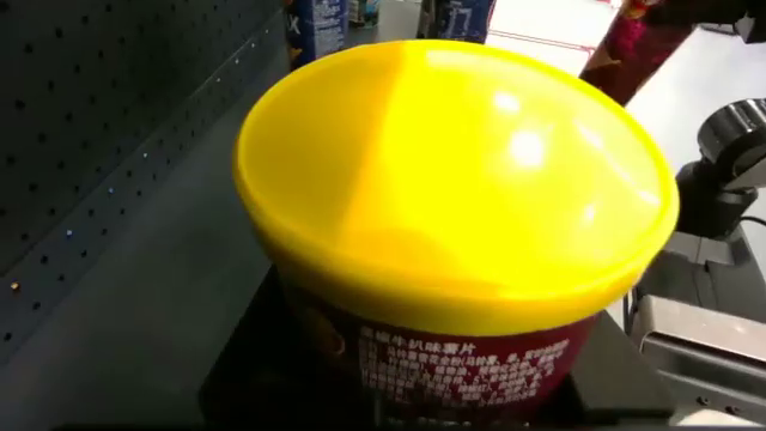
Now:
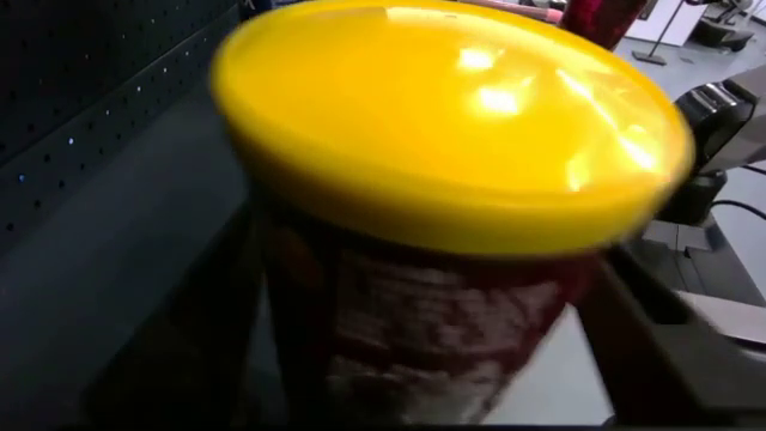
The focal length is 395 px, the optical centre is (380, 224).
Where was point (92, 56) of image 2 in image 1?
[162, 81]
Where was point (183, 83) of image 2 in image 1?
[234, 90]
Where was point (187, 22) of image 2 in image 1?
[238, 34]
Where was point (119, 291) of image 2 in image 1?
[187, 289]
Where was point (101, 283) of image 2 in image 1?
[173, 281]
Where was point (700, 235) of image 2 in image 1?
[724, 249]
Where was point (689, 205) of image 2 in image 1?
[714, 220]
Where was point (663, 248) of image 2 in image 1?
[683, 261]
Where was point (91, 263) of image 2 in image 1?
[165, 263]
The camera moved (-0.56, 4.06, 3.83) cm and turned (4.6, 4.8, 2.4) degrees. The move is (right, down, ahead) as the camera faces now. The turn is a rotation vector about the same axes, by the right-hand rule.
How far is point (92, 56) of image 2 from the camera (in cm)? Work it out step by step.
In image 1: (162, 81)
Lens distortion: small
Without the rotation = (162, 81) rotated by (-4.6, -4.8, -2.4) degrees = (117, 120)
Parallax in y = 120 − 56 = 64 px
Pixels from centre = 120 − 224 = -104 px
Depth = (focal length × move down − pixels from centre × move ahead) / parallax = (395 × 4.06 − (-104) × 3.83) / 64 = (1603.7 − (-398.32)) / 64 = 2002.02 / 64 = 31.3 cm
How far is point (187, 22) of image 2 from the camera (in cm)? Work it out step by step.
In image 1: (238, 34)
Lens distortion: small
Without the rotation = (238, 34) rotated by (-4.6, -4.8, -2.4) degrees = (198, 73)
Parallax in y = 73 − 22 = 51 px
Pixels from centre = 73 − 224 = -151 px
Depth = (focal length × move down − pixels from centre × move ahead) / parallax = (395 × 4.06 − (-151) × 3.83) / 51 = (1603.7 − (-578.33)) / 51 = 2182.03 / 51 = 42.8 cm
